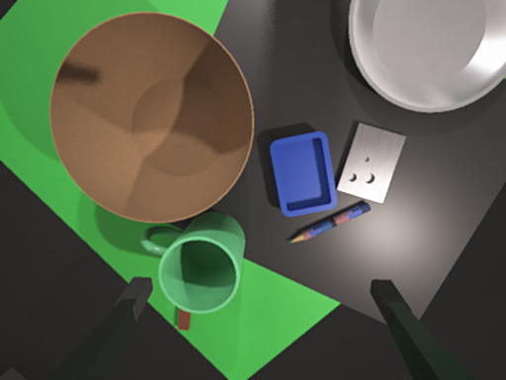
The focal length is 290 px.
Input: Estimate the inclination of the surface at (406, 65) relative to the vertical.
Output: 90 deg.
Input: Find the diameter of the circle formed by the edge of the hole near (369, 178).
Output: 1.3 cm.
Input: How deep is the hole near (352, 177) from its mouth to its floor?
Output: 0.6 cm.
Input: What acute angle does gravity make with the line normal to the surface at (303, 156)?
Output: 0 deg.
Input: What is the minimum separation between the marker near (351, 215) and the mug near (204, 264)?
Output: 5.6 cm.
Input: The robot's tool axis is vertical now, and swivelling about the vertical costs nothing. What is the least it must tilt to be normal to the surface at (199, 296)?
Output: 90 deg.
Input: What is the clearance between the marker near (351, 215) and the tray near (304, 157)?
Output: 1.6 cm.
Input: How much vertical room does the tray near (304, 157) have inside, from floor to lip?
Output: 1.6 cm.
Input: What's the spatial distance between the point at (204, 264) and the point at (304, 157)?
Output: 18.9 cm.
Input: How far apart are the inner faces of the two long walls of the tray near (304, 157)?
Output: 5.4 cm.
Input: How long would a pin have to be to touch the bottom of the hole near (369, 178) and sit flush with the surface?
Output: 0.6 cm.
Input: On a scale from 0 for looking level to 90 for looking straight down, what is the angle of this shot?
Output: 81 deg.
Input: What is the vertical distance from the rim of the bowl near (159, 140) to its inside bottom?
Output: 9.0 cm.
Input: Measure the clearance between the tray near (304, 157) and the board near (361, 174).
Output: 0.4 cm.
